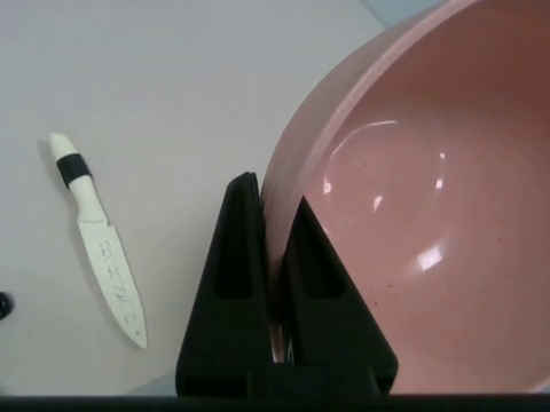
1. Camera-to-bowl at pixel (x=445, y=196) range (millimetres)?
153
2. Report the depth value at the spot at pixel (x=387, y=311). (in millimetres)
151
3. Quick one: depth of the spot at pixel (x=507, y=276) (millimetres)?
151
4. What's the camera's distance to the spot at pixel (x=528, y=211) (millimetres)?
149
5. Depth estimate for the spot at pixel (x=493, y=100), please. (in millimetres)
137
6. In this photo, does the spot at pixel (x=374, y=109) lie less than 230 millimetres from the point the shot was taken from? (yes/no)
Yes
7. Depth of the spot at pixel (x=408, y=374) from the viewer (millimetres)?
141
